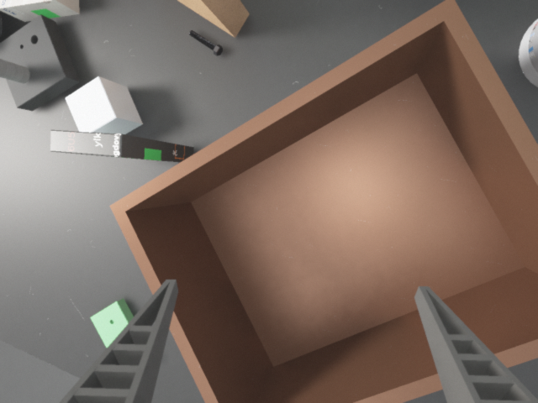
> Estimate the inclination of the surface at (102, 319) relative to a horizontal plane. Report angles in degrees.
0°.
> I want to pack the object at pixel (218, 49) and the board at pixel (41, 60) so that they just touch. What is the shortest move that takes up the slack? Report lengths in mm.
121 mm.
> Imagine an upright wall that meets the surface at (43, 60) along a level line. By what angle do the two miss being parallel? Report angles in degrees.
90°.
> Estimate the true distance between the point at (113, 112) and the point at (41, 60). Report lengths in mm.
109 mm.
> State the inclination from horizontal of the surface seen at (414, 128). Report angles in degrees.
0°.
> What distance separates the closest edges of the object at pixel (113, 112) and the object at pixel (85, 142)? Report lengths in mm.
15 mm.
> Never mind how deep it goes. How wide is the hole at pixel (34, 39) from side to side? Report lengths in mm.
8 mm.
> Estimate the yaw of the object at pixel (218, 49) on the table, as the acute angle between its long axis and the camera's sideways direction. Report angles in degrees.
34°.
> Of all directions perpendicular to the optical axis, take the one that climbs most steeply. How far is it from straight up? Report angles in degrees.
75°.
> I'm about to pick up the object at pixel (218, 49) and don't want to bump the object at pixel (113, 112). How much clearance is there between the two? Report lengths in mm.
76 mm.
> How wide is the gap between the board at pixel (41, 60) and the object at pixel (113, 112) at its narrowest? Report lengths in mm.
30 mm.
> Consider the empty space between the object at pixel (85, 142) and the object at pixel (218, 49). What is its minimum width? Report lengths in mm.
79 mm.
